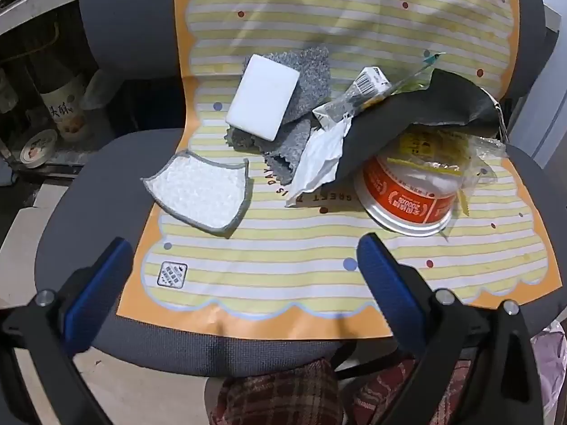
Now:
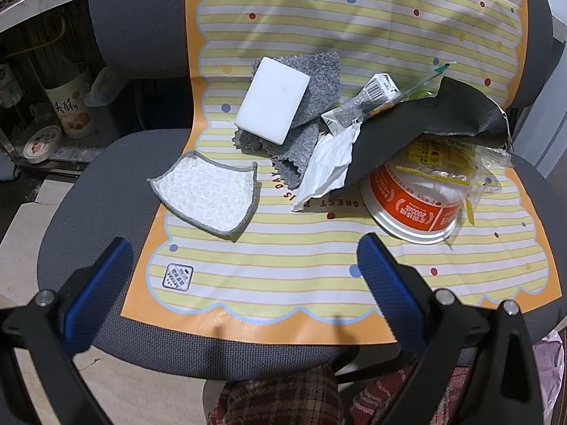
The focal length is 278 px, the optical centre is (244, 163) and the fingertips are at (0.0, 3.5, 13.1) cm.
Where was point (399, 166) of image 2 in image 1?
[390, 158]
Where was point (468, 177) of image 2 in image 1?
[461, 167]
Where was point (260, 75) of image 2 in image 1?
[250, 72]
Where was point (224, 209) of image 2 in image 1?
[217, 206]
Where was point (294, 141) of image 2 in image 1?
[286, 137]
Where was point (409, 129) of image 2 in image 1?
[399, 120]
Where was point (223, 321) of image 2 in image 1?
[218, 317]
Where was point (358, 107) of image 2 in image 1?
[349, 100]
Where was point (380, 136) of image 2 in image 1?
[371, 129]
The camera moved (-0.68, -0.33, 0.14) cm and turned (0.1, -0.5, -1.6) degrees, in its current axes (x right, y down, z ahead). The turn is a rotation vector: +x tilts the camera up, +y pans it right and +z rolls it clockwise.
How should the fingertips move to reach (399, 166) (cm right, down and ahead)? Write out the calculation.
Match in image 1: (390, 158)
Lens distortion: too large to triangulate
Depth by eye ≈ 24.2 cm
Right of the camera ≈ 15.1 cm
Down from the camera ≈ 0.3 cm
From the fingertips = (right, down, depth) - fingertips = (15.1, 0.3, 24.2) - (0.0, 3.5, 13.1) = (15.1, -3.2, 11.1) cm
Between the fingers? no
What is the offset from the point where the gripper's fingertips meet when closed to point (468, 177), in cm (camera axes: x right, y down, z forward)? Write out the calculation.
Match in image 1: (461, 167)
Lens distortion: too large to triangulate
Depth by eye ≈ 21.6 cm
Right of the camera ≈ 22.9 cm
Down from the camera ≈ 1.4 cm
From the fingertips = (right, down, depth) - fingertips = (22.9, 1.4, 21.6) - (0.0, 3.5, 13.1) = (22.9, -2.1, 8.5) cm
Between the fingers? no
